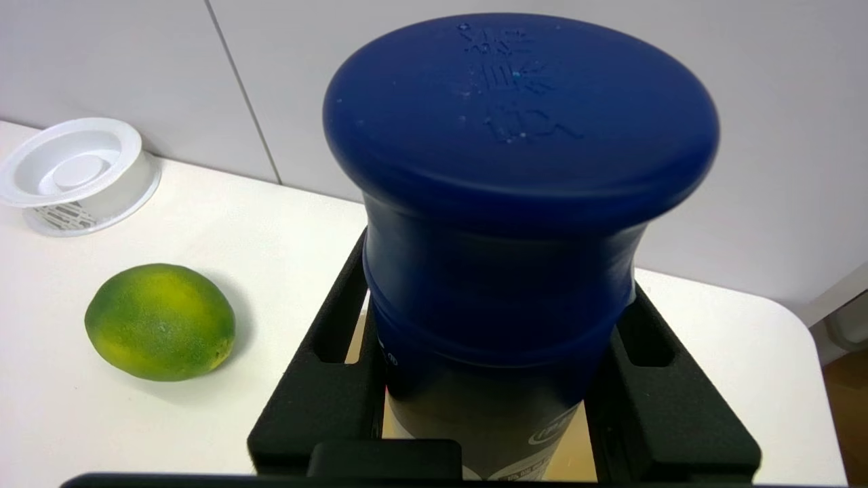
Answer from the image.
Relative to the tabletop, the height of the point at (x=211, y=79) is 96 millimeters.
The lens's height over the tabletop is 265 millimeters.
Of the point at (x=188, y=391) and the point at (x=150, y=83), the point at (x=188, y=391) is lower.
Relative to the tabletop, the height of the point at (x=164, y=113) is 53 millimeters.
